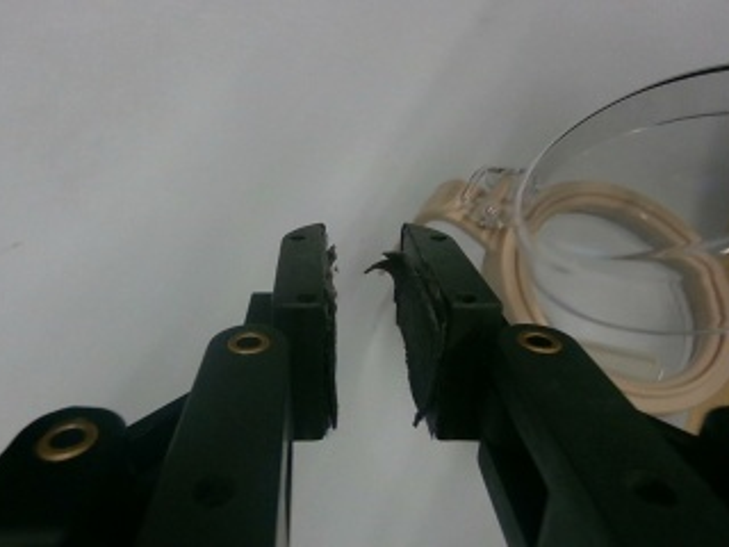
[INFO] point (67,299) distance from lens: 0.214 m.
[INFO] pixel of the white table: (74,149)
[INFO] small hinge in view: Yes.
